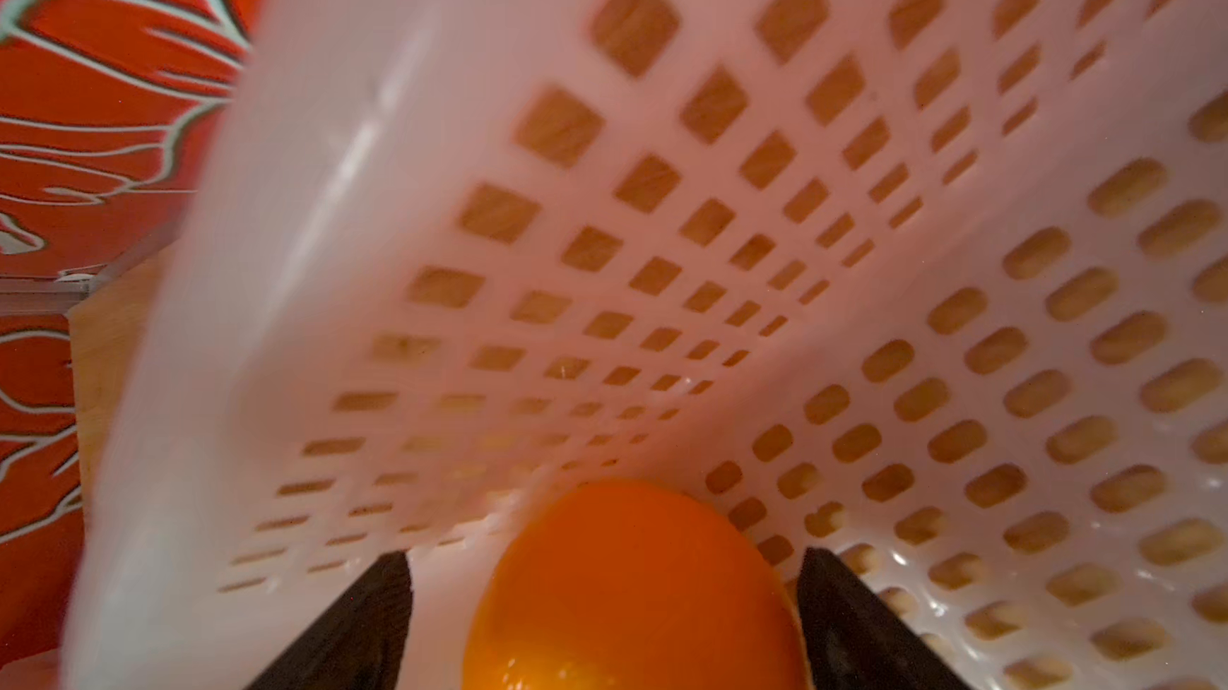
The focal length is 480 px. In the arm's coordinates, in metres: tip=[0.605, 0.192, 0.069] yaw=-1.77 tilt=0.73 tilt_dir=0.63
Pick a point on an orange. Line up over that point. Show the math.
Orange: at (634, 627)
Where the gripper would land: (610, 578)
Error right in the picture ≈ 0.011 m
Error up in the picture ≈ -0.002 m
Picture right, in the arm's axes = (cos(yaw), sin(yaw)) = (cos(-1.77), sin(-1.77)) = (-0.198, -0.980)
Picture up, in the arm's axes = (-sin(yaw), cos(yaw)) = (0.980, -0.198)
Move = error right · picture right + error up · picture up = 0.011 · (-0.198, -0.980) + (-0.002) · (0.980, -0.198) = (-0.004, -0.010) m
New position = tip + move = (0.605, 0.192) + (-0.004, -0.010) = (0.601, 0.182) m
Length of the move = √((-0.004)² + (-0.010)²) = 0.011 m
Lined up before moving (within 0.02 m)? 0.011 < 0.02, so yes
